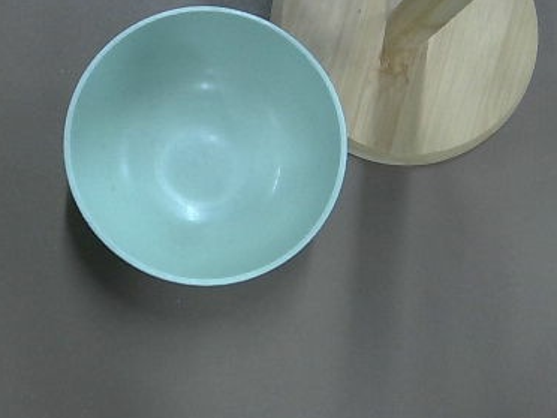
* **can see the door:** 0
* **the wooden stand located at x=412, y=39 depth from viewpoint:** 37.0 cm
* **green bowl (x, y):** x=204, y=144
